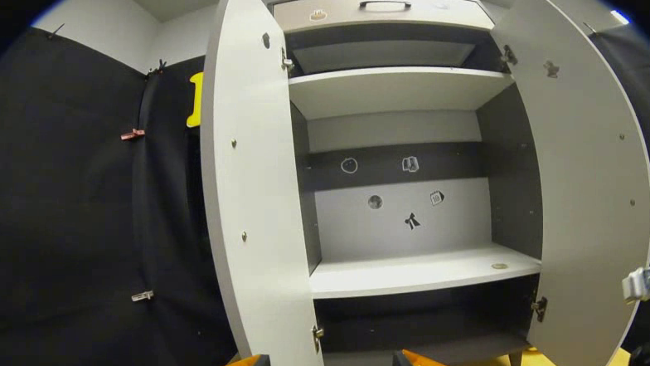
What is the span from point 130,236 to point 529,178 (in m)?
1.242

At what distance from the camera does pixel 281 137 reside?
16.23 inches

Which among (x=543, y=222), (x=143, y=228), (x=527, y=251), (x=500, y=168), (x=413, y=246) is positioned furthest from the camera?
(x=143, y=228)

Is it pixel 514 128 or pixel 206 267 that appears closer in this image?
pixel 514 128

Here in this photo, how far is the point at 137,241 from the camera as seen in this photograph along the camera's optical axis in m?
0.820

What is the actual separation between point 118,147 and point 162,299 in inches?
28.22

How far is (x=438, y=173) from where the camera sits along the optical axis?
0.683 m

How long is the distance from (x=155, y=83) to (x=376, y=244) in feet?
4.263

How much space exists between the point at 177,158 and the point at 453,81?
1011mm

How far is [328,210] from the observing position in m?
0.704

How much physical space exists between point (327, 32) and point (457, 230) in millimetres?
675

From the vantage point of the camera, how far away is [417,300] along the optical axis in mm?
622

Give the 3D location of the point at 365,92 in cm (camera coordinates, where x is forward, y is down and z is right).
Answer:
(58.7, -24.4, 9.1)

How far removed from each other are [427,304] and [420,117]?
1.957 feet

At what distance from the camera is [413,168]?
0.692 metres

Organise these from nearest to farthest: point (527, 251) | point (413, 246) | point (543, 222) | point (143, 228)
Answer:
point (543, 222) < point (527, 251) < point (413, 246) < point (143, 228)

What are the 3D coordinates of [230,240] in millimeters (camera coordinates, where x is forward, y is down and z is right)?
(213, 53, -82)

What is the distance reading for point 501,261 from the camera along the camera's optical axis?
0.443 meters

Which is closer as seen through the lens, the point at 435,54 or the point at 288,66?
the point at 288,66

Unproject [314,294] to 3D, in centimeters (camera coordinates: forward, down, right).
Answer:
(42.6, 22.0, -1.9)

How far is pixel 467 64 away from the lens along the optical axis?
0.656 meters

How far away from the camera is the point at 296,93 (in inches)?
22.34

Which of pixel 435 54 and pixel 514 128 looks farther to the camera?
pixel 435 54
